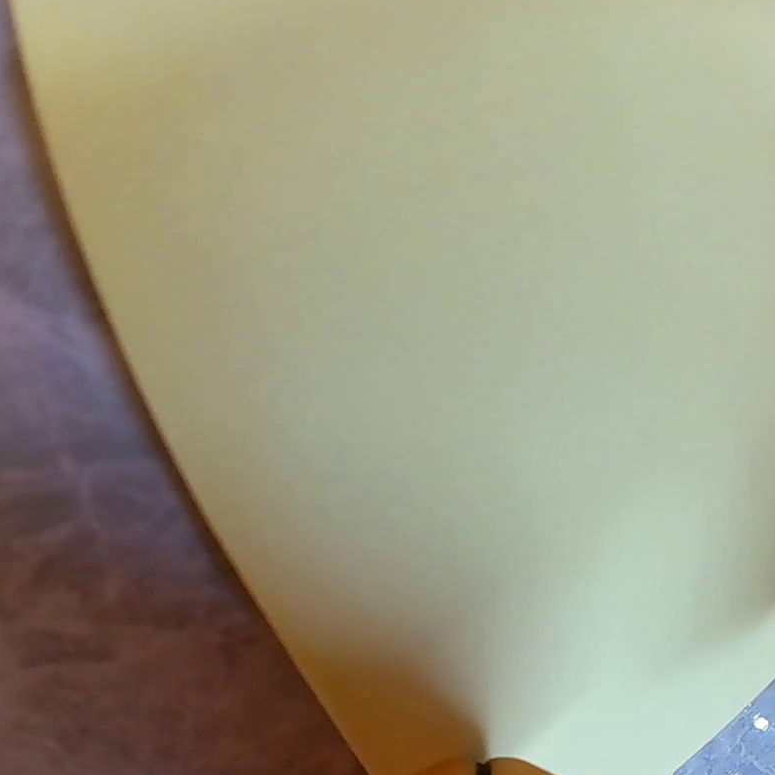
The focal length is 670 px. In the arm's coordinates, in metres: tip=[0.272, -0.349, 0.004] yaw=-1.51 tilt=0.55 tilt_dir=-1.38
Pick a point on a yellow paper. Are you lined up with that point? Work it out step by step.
Yellow paper: at (451, 216)
Where the gripper would land: (424, 751)
Gap right in the image ≈ -0.001 m
Gap up in the image ≈ 0.074 m
Image right, in the arm's axes = (cos(yaw), sin(yaw)) = (cos(-1.51), sin(-1.51)) = (0.061, -0.998)
Image up, in the arm's axes = (-sin(yaw), cos(yaw)) = (0.998, 0.061)
Move = gap right * image right + gap up * image up = -0.001 * (0.061, -0.998) + 0.074 * (0.998, 0.061) = (0.074, 0.006) m
Goal = tip + move = (0.272, -0.349) + (0.074, 0.006) = (0.346, -0.343) m
Distance to move = sqrt(0.074^2 + 0.006^2) = 0.074 m
Lined up (within 0.02 m)? 0.074 >= 0.02, so no
